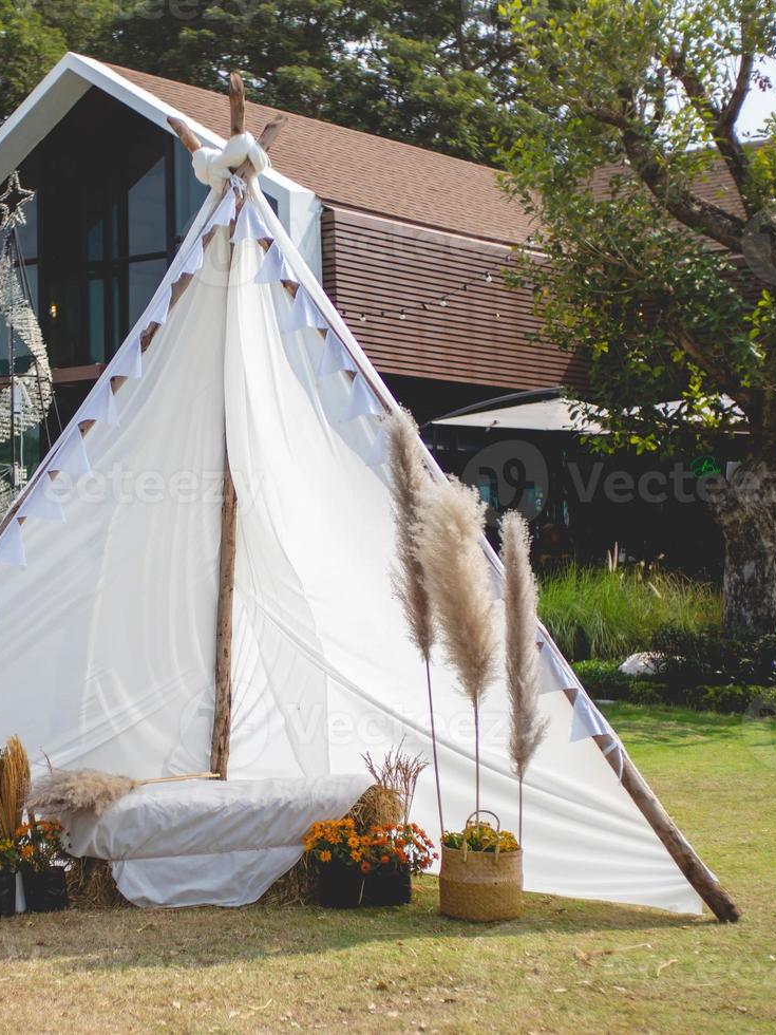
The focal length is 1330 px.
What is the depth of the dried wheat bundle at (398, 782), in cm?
570.3
